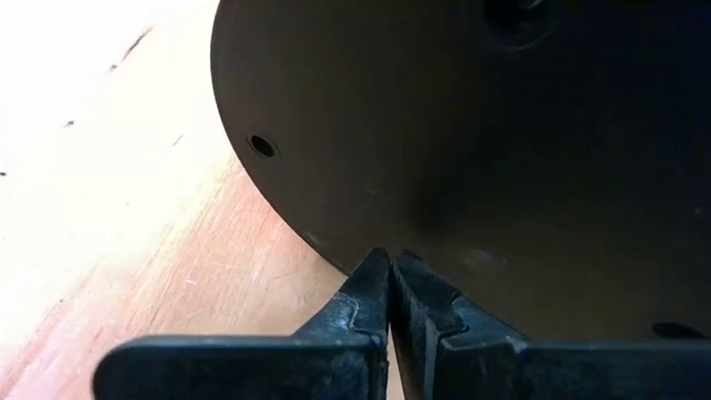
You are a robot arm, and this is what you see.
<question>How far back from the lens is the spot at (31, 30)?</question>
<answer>171 mm, roughly.</answer>
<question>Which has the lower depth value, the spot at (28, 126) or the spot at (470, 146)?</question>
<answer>The spot at (470, 146).</answer>
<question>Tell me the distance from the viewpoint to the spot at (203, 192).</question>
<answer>Close to 164 mm.</answer>
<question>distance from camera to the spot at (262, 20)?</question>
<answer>The camera is 80 mm from the spot at (262, 20).</answer>
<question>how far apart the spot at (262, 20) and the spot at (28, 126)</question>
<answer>Just about 145 mm.</answer>
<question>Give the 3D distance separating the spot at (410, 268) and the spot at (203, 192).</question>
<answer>About 114 mm apart.</answer>
